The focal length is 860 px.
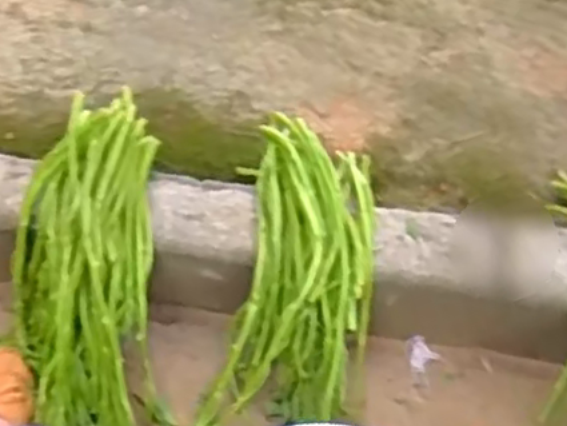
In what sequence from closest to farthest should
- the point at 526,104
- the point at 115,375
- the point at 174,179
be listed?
the point at 115,375 < the point at 174,179 < the point at 526,104

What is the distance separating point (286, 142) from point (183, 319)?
245mm

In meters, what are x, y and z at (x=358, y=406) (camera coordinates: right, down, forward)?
(0.080, 0.210, 0.934)

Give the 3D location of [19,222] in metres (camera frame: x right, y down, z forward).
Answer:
(-0.275, 0.010, 0.875)

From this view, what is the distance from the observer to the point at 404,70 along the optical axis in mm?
1153

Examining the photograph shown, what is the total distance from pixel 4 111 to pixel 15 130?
38 mm

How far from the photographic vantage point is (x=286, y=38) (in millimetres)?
1180

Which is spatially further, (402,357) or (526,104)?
(526,104)

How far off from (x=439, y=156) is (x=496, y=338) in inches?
8.96

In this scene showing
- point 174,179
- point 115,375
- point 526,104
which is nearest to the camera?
point 115,375

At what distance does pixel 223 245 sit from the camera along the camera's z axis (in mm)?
902

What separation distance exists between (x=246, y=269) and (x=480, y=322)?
0.885 feet

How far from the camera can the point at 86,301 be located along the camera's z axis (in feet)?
2.805

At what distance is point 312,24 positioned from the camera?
119.5cm

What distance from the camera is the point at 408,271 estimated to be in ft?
2.962

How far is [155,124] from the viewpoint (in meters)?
1.058

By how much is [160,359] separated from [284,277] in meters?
0.182

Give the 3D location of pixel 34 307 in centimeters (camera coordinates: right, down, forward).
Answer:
(-26.8, 10.2, 90.1)

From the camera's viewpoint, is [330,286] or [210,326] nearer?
[330,286]

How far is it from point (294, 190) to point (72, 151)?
23.2cm

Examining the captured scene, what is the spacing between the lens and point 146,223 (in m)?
0.893

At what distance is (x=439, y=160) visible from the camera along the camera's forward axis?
41.40 inches
